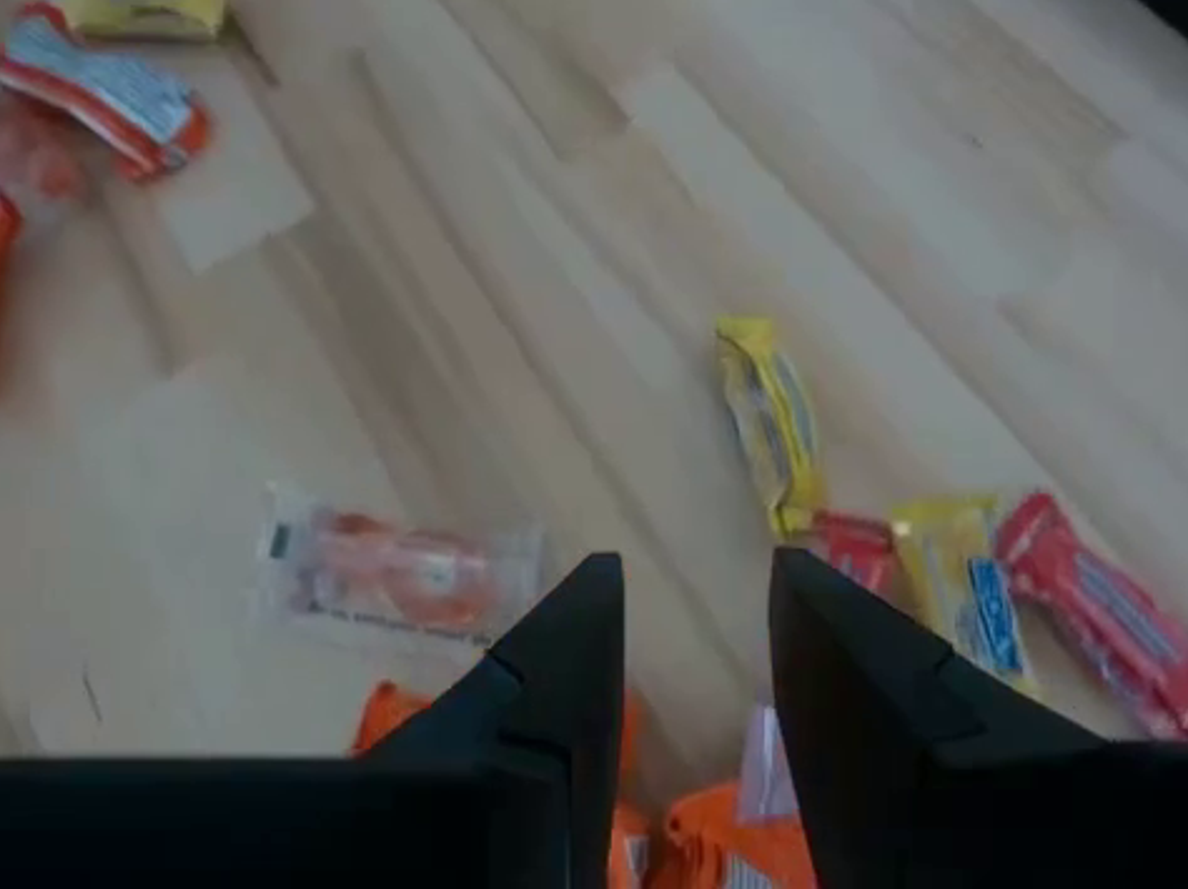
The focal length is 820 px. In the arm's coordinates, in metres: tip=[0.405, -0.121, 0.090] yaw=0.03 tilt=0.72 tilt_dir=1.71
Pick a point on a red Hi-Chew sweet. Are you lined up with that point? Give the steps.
Red Hi-Chew sweet: at (1174, 679)
Where the gripper would land if lowered vertically: (677, 654)
Gap right in the image: about 0.114 m
Gap up in the image: about -0.007 m
Image right, in the arm's axes = (cos(yaw), sin(yaw)) = (cos(0.03), sin(0.03)) = (1.000, 0.030)
Image up, in the arm's axes = (-sin(yaw), cos(yaw)) = (-0.030, 1.000)
Move = gap right * image right + gap up * image up = 0.114 * (1.000, 0.030) + (-0.007) * (-0.030, 1.000) = (0.114, -0.004) m
Target = tip + move = (0.405, -0.121) + (0.114, -0.004) = (0.519, -0.125) m
Length of the move = sqrt(0.114^2 + (-0.004)^2) = 0.114 m
Lined up (within 0.02 m)? 0.114 >= 0.02, so no
